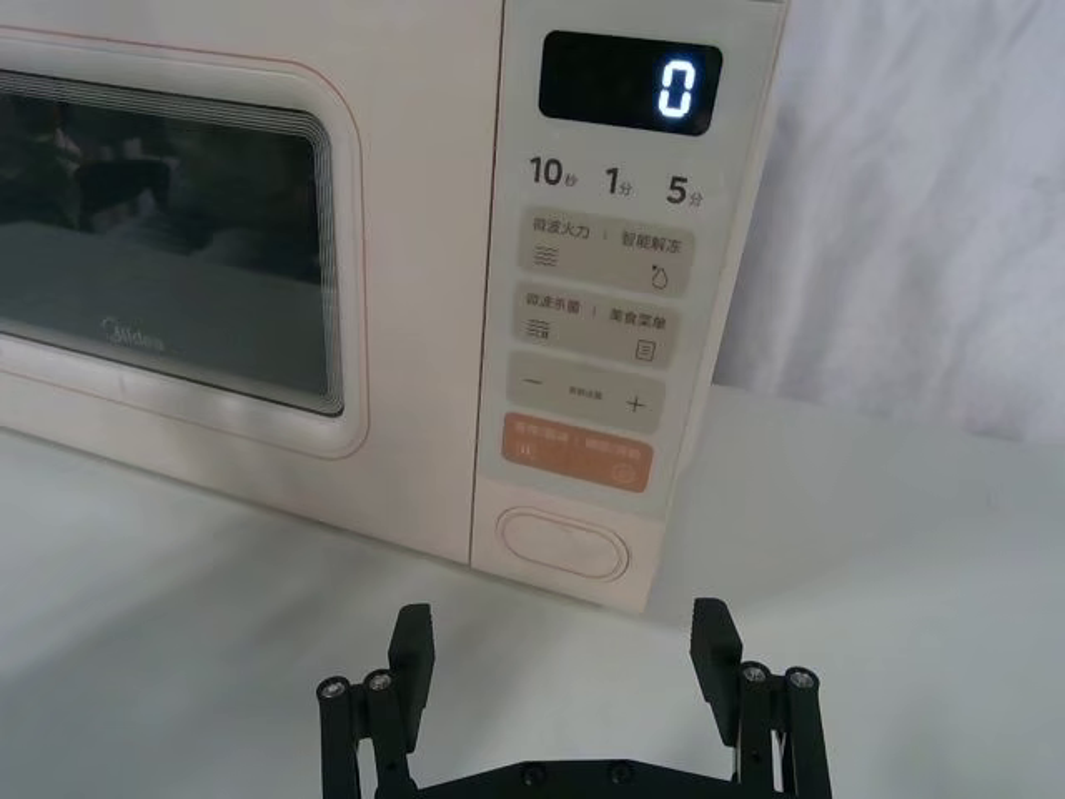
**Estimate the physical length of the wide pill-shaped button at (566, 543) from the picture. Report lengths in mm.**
about 57 millimeters

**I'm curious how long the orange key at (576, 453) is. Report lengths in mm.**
about 58 millimeters

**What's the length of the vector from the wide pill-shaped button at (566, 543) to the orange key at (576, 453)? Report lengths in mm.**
about 45 millimeters

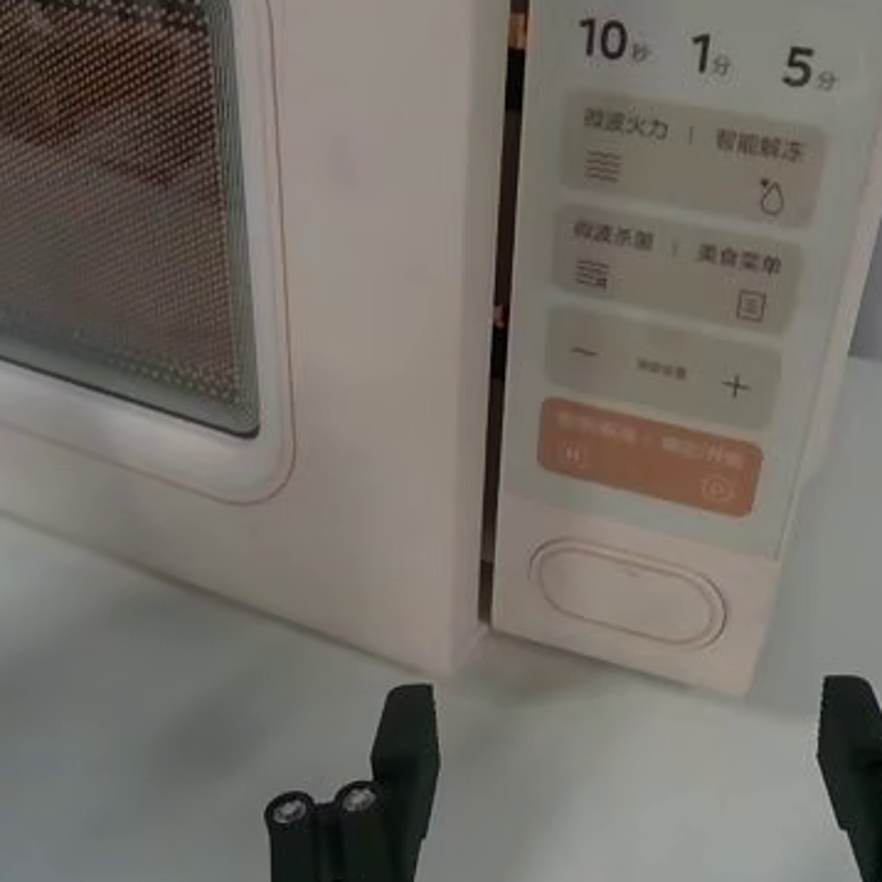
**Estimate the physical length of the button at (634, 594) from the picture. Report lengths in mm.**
about 58 millimeters

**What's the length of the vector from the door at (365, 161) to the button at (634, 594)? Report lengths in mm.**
about 137 millimeters

